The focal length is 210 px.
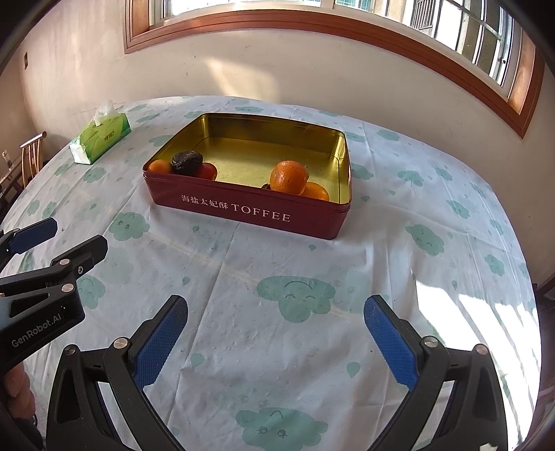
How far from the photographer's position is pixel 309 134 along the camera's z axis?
0.31 metres

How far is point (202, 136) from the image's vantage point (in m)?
0.33

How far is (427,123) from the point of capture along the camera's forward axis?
18.31 inches

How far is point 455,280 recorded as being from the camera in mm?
201

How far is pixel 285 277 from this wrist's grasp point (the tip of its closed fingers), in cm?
6.7

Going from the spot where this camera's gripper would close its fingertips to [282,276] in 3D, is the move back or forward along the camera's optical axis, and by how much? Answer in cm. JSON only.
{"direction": "forward", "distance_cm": 6.7}

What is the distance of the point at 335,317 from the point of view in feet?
0.57

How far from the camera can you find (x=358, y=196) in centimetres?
27.2

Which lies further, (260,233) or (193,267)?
(260,233)

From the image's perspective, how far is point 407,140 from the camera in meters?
0.43

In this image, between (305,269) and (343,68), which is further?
(343,68)

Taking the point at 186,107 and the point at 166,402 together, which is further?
the point at 186,107

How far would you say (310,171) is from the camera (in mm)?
297

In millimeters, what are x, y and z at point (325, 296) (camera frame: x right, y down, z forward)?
(45, 55, 186)

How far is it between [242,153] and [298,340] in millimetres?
272

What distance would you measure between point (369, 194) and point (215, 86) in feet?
2.08

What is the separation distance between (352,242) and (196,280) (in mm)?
165

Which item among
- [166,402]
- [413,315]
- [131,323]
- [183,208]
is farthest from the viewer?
[183,208]

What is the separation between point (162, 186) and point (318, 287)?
0.646 ft

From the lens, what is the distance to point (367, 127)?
0.43 m

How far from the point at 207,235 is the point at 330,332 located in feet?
0.50

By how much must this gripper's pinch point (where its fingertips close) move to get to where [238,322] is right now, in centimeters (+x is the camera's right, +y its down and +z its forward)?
(-3.2, 3.6, 3.7)

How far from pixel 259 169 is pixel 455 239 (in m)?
0.32

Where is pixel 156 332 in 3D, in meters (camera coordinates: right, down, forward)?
(-0.048, 0.039, 0.070)

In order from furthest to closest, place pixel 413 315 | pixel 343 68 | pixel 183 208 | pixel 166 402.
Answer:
pixel 343 68, pixel 183 208, pixel 413 315, pixel 166 402

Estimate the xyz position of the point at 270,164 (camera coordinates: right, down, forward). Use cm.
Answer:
(-0.9, -10.3, 29.9)

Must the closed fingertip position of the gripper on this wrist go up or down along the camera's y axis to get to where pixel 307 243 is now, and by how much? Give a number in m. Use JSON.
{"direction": "up", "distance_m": 0.028}
